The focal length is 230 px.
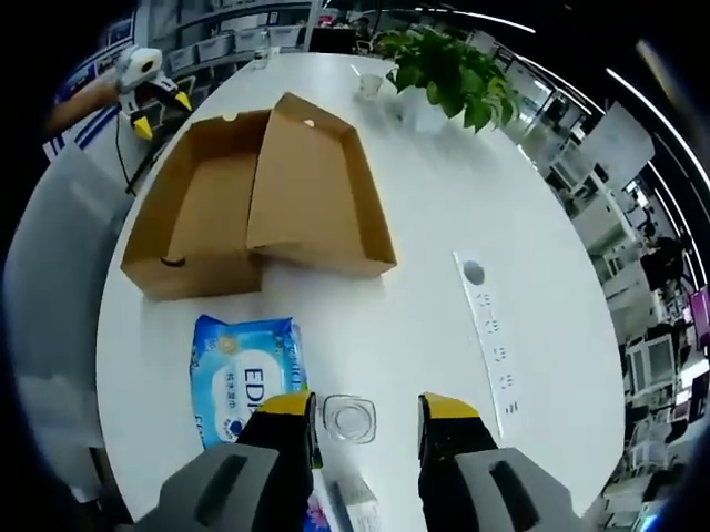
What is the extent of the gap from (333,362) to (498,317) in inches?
9.84

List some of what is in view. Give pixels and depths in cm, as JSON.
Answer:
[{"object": "blue wipes pack", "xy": [244, 377], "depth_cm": 18.3}]

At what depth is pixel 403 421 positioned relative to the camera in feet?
0.749

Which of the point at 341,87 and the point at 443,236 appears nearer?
the point at 443,236

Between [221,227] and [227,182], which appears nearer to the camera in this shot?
[221,227]

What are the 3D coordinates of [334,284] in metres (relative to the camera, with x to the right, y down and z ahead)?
(-0.037, 0.000, 0.280)

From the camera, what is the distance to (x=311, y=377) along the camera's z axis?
9.05 inches

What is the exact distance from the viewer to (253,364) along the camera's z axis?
0.624 feet

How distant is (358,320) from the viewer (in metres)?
0.268

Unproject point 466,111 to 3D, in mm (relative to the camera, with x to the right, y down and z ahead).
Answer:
(234, -403, 398)

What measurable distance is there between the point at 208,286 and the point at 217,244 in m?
0.076

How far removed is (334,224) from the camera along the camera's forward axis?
0.285 meters

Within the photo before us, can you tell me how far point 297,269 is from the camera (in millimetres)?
277

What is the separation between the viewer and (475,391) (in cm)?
25.9

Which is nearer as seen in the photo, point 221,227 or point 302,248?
point 302,248

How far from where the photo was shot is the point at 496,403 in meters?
0.256

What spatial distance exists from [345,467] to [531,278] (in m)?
0.438

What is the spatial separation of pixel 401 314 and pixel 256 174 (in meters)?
0.233
